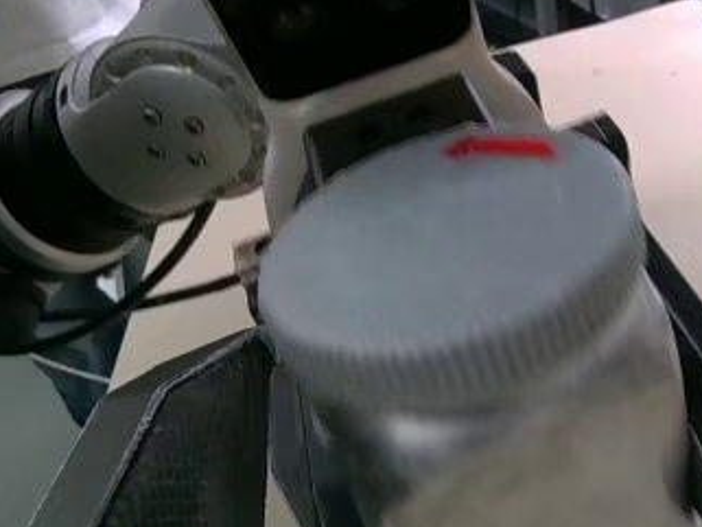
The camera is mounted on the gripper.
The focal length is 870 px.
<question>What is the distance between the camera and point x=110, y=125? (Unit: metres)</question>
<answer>0.248</answer>
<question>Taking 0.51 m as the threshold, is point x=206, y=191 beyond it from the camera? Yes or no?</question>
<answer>no</answer>
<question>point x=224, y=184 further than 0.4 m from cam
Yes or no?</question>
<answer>no</answer>
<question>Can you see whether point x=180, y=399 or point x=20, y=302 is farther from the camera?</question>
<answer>point x=20, y=302</answer>
